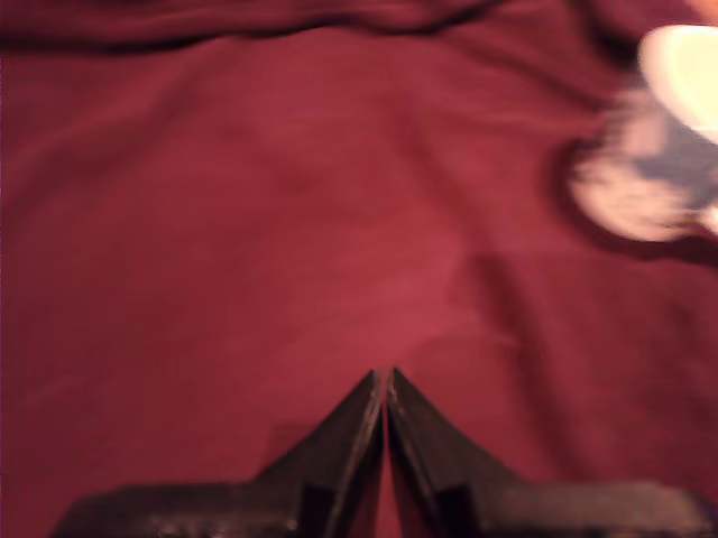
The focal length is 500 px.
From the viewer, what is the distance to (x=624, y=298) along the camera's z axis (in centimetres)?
25.8

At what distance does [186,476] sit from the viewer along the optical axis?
7.26 inches

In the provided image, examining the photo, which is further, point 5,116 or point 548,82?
point 548,82

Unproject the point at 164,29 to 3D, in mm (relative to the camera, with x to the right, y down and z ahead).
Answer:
(-110, -136, 282)

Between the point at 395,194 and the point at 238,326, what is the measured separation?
0.108 m

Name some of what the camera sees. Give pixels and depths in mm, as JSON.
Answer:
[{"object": "mug", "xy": [656, 146], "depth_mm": 240}]

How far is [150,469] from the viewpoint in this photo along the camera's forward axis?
18.4 cm

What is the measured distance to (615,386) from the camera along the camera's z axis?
0.232m

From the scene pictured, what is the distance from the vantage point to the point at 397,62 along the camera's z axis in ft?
1.037

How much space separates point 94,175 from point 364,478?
210mm

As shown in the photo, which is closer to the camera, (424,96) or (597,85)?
(424,96)

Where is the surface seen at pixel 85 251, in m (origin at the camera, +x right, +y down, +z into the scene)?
(-0.119, -0.009, 0.219)

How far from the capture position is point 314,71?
0.299m

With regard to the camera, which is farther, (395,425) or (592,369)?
(592,369)

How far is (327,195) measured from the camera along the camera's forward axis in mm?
257

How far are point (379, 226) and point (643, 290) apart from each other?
14.0cm

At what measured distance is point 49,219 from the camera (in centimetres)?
22.4

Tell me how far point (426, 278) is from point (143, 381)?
0.131 metres
